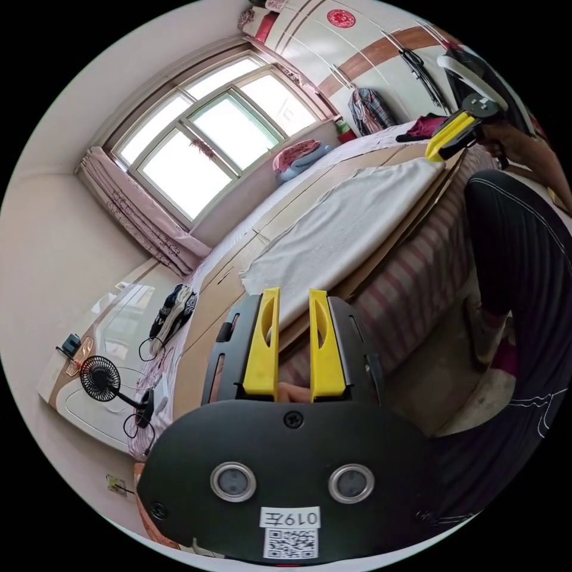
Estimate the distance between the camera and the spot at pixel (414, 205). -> Depth: 0.34 m.
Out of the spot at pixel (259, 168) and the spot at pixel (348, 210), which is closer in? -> The nearer one is the spot at pixel (348, 210).
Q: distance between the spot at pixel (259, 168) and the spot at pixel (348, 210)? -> About 2.99 m apart.
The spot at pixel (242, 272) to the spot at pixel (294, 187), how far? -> The distance is about 1.41 m.
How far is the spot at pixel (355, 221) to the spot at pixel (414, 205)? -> Just about 0.18 m.
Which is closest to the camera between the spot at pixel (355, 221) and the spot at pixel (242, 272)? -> The spot at pixel (355, 221), I think.
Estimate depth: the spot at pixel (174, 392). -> About 0.54 m from the camera.
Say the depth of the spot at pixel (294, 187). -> Approximately 1.67 m.
